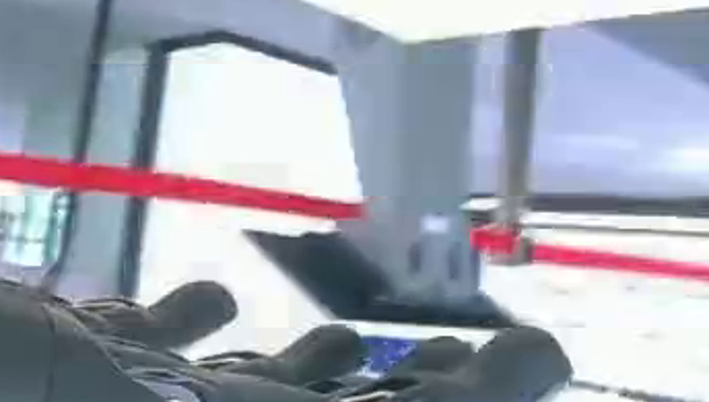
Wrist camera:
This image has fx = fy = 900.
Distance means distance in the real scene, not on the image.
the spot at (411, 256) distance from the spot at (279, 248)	0.7ft
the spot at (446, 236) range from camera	5.3ft
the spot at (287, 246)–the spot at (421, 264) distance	0.8ft
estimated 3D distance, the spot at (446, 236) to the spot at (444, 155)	0.5ft
